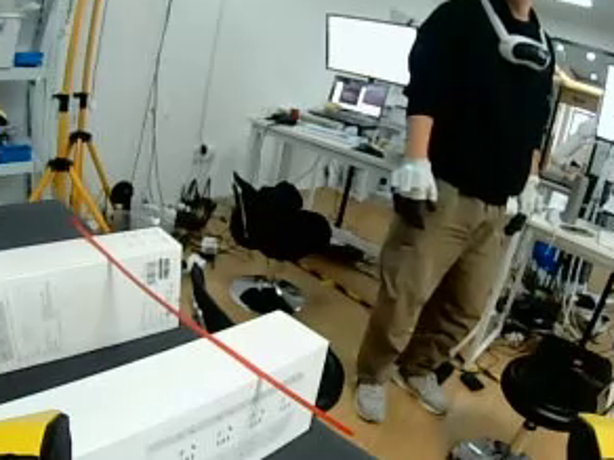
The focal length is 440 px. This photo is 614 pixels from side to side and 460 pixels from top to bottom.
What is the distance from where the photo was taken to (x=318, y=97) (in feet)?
12.431

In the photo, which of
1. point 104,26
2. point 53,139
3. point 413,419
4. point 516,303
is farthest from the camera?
point 516,303

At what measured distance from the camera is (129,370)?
0.921 ft

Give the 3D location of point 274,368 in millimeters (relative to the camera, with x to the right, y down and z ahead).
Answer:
(-25, 104, 320)

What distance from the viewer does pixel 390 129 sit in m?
2.446

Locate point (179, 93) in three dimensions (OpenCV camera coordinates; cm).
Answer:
(-85.0, -90.8, 277.4)

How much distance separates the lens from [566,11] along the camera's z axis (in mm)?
3987

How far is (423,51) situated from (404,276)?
0.675m

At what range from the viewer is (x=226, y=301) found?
208.0cm

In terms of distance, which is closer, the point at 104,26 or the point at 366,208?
the point at 104,26

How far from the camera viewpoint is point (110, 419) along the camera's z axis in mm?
235

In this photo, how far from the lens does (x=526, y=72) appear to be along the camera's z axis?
1076mm

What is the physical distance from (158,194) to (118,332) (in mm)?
2630

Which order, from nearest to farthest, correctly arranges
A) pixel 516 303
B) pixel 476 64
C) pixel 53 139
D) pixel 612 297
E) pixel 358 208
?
pixel 476 64
pixel 53 139
pixel 516 303
pixel 612 297
pixel 358 208

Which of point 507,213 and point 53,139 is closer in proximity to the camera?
point 507,213

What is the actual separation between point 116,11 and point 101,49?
24.4 centimetres

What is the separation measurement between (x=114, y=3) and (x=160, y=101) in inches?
29.00

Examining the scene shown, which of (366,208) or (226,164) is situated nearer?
(226,164)

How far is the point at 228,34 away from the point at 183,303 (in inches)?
76.41

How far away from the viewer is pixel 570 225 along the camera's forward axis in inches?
63.15

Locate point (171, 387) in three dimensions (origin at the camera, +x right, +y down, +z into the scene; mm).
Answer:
(-92, 106, 276)

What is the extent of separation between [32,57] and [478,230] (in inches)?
75.91

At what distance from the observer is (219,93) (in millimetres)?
3022
